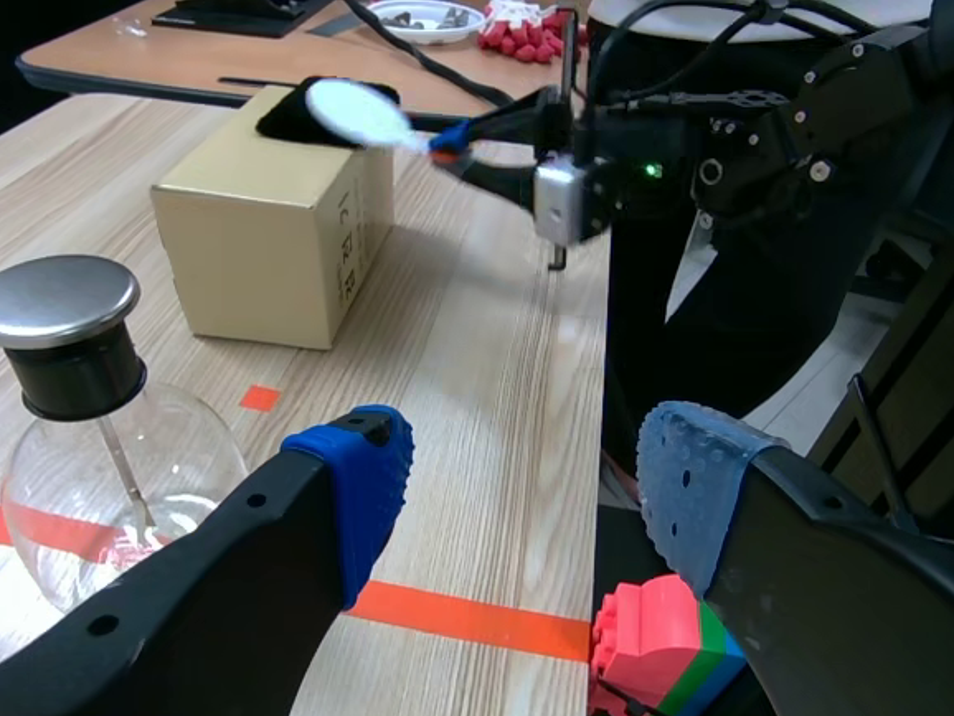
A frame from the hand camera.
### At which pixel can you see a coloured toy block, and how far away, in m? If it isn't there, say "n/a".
x=659, y=650, 0.253 metres

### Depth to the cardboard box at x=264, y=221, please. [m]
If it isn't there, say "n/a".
Approx. 0.368 metres.

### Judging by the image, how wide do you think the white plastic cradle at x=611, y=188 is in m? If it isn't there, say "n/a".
n/a

